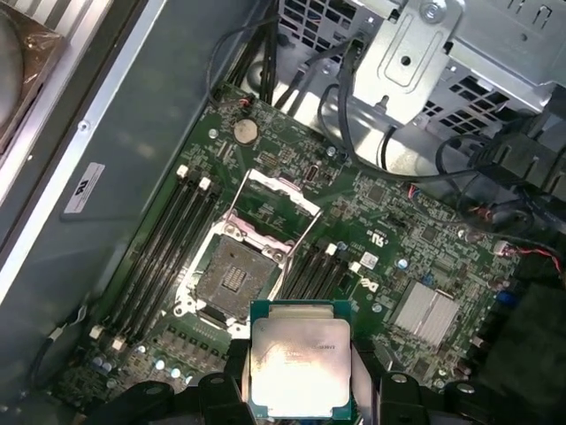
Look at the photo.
How far does the point at (x=491, y=405) lie from the point of view of this shot?
0.097m
How far is the point at (x=165, y=208) from me, looking through this camera?
0.292m
What's the range from the camera to the point at (x=238, y=355)?
0.137m
what is distance of the point at (x=210, y=214) to the camera
0.296m
Along the viewing direction, how far away is the point at (x=207, y=134)?
0.296m
What's the z-distance of the point at (x=512, y=359) from the camera?
0.263m
In this picture, how far from the camera is the point at (x=523, y=212)?
0.290m
